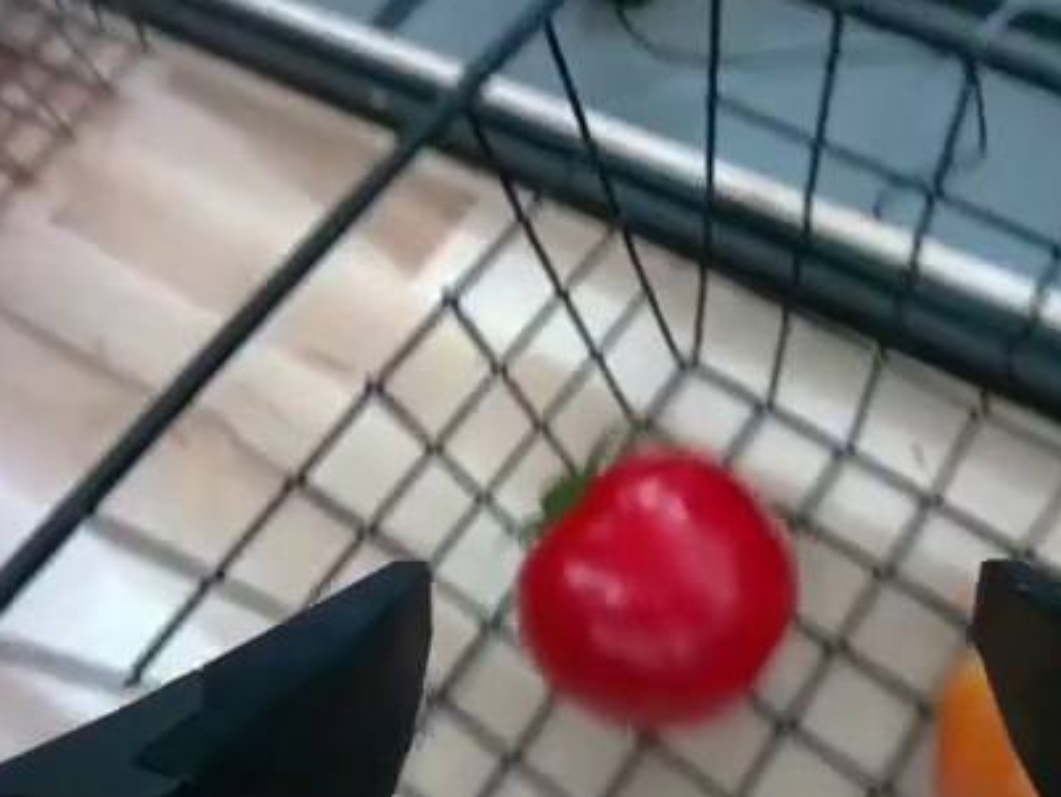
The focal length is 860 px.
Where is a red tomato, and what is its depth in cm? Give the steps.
Position in the image: (657, 575)
Edges: (551, 684), (763, 508)
Size in pixels = √((763 - 551)² + (684 - 508)²) = 276 px
Real size ≈ 6.1 cm
Distance from the camera = focal length × real size / size in pixels = 860 × 6.1 / 276 = 19.0 cm
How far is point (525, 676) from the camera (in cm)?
24.5
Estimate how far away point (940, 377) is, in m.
0.259
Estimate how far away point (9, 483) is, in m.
0.300
